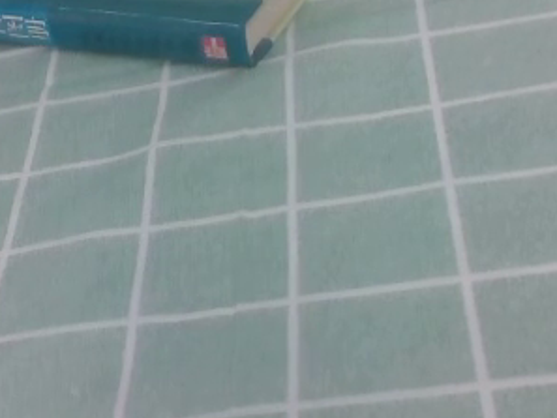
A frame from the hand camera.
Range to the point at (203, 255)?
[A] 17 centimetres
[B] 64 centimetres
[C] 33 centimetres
[C]
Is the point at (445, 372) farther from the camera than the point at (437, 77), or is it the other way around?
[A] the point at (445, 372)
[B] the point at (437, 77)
[B]
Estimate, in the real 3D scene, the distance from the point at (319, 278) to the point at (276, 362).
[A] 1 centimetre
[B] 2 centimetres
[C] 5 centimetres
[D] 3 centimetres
[D]
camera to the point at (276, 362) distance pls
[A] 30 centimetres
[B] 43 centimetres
[A]
